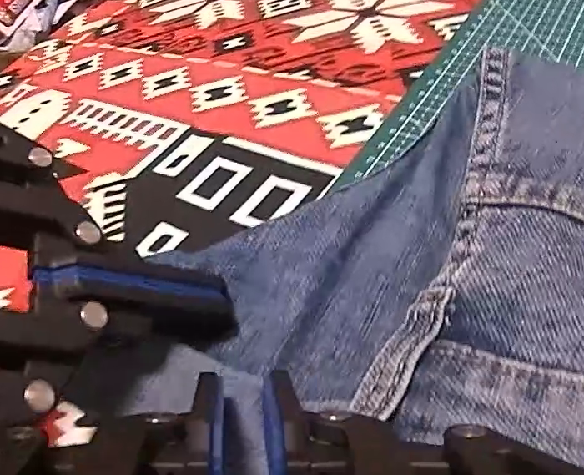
### How far does the camera sit from the spot at 80,246, in inches?
7

### How far does the camera sit from the spot at 37,113, in inches?
15

### How far does the camera sit from the spot at 513,324, in inches?
6

